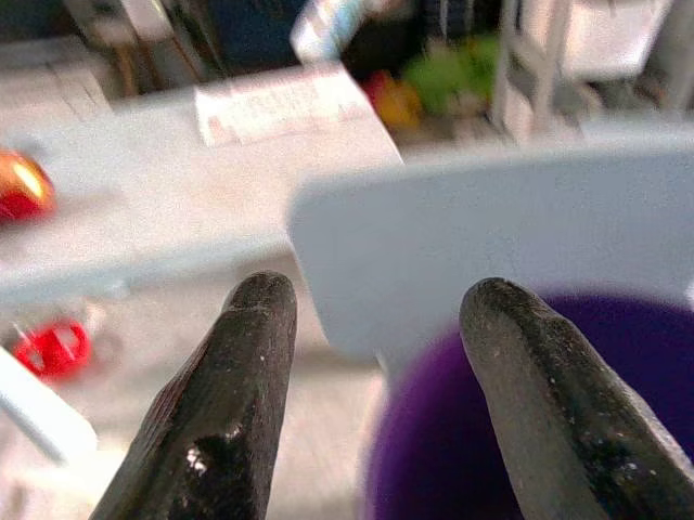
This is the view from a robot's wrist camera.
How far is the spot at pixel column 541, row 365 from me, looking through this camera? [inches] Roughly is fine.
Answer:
approximately 3 inches
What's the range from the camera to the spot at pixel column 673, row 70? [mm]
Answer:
approximately 1108 millimeters
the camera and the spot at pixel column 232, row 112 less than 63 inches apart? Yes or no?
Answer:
yes
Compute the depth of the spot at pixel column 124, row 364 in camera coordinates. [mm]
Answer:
approximately 992 millimeters
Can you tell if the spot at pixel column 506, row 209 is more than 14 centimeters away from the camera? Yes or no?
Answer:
yes
